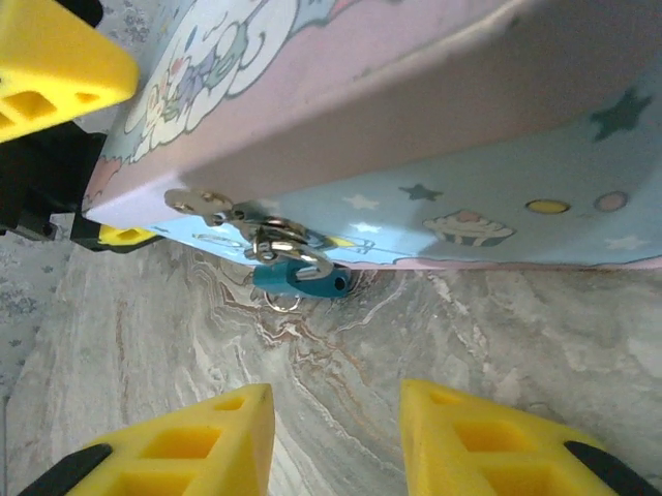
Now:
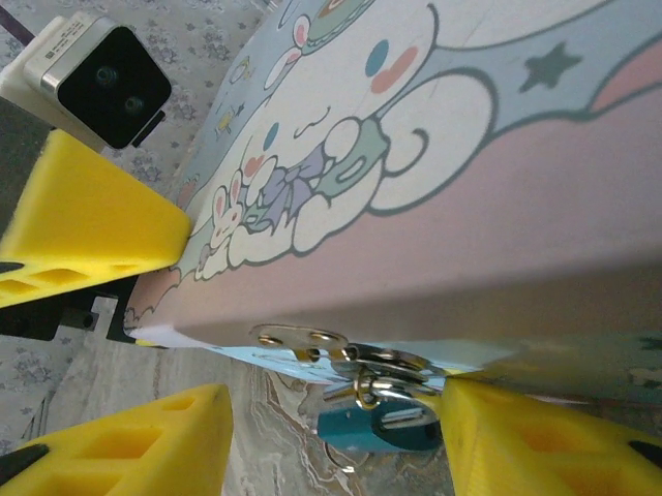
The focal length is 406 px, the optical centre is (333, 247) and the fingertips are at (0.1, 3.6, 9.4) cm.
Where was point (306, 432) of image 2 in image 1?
[259, 309]
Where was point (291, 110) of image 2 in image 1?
[206, 13]
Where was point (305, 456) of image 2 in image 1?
[260, 326]
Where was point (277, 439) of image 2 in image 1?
[236, 326]
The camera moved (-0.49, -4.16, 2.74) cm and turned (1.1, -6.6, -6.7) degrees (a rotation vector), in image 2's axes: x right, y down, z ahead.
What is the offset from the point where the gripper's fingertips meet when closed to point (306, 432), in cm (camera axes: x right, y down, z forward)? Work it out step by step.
Match in image 1: (259, 309)
Lens distortion: small
Without the rotation = (259, 309) rotated by (-1.1, 6.6, 6.7) degrees = (299, 310)
Parallax in y = 310 − 432 = -122 px
Pixels from centre = 310 − 247 = 63 px
Depth = (focal length × move down − pixels from centre × move ahead) / parallax = (406 × (-4.16) − 63 × 2.74) / (-122) = (-1688.96 − 172.62) / (-122) = -1861.58 / (-122) = 15.3 cm
Right of the camera = (x − centre x) × depth / focal length = (306 − 333) × 15.3 / 406 = -1.0 cm
Down from the camera = (y − centre y) × depth / focal length = (432 − 247) × 15.3 / 406 = 7.0 cm
From the fingertips = (right, down, depth) − fingertips = (-1.0, 7.0, 15.3) − (0.1, 3.6, 9.4) = (-1.1, 3.4, 5.9) cm
Is that point where the fingertips would close? no
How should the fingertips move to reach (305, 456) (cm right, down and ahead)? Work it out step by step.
Match in image 1: (260, 326)
Lens distortion: small
Without the rotation = (260, 326) rotated by (-1.1, 6.6, 6.7) degrees = (298, 327)
Parallax in y = 327 − 456 = -129 px
Pixels from centre = 327 − 247 = 80 px
Depth = (focal length × move down − pixels from centre × move ahead) / parallax = (406 × (-4.16) − 80 × 2.74) / (-129) = (-1688.96 − 219.2) / (-129) = -1908.16 / (-129) = 14.8 cm
Right of the camera = (x − centre x) × depth / focal length = (305 − 333) × 14.8 / 406 = -1.0 cm
Down from the camera = (y − centre y) × depth / focal length = (456 − 247) × 14.8 / 406 = 7.6 cm
From the fingertips = (right, down, depth) − fingertips = (-1.0, 7.6, 14.8) − (0.1, 3.6, 9.4) = (-1.1, 4.0, 5.4) cm
Is that point where the fingertips would close? no
